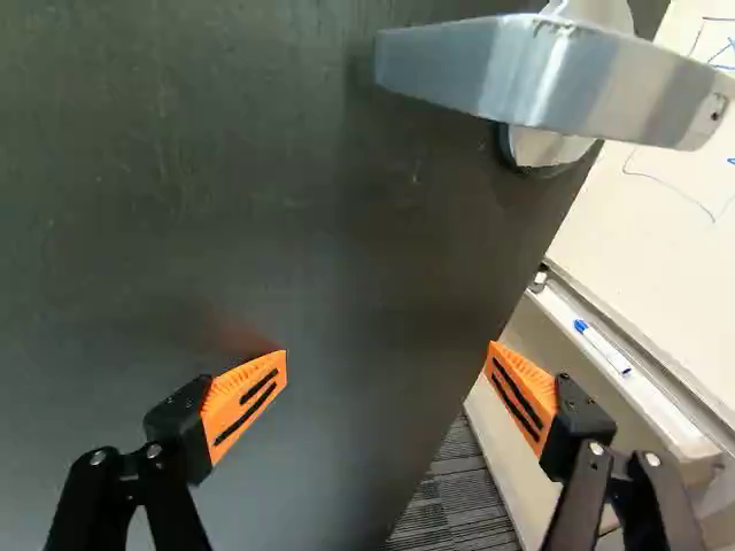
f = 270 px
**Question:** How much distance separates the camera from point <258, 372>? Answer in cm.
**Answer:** 15.4

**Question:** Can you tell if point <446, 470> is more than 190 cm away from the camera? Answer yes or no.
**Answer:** no

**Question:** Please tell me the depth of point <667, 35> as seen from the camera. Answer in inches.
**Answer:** 18.0

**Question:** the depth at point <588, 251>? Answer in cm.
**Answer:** 55.1

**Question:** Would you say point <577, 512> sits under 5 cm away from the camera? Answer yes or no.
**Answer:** no

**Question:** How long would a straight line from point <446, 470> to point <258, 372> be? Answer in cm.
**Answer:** 99.4

